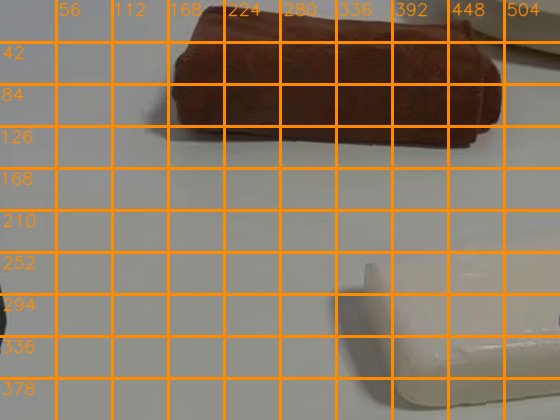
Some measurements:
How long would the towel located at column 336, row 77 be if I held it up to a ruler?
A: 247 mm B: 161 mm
B
